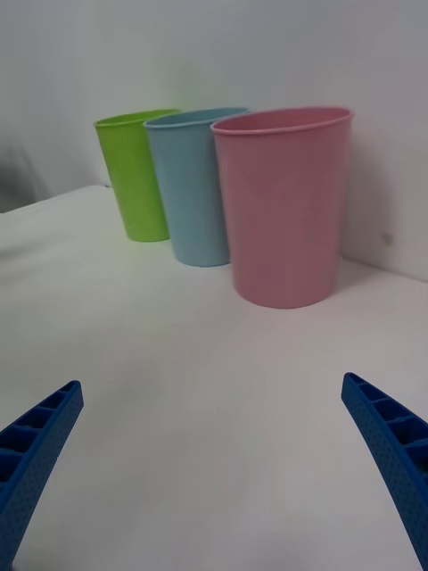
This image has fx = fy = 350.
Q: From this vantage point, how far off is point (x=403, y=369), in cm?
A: Approximately 35.2 cm
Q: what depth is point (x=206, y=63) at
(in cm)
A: Approximately 59.7 cm
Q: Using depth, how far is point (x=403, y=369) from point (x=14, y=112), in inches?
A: Approximately 69.8 in
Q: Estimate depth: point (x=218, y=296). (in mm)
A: Approximately 505 mm
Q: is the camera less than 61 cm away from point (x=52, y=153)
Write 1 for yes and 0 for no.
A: 0
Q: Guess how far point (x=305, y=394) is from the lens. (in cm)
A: Approximately 34.1 cm
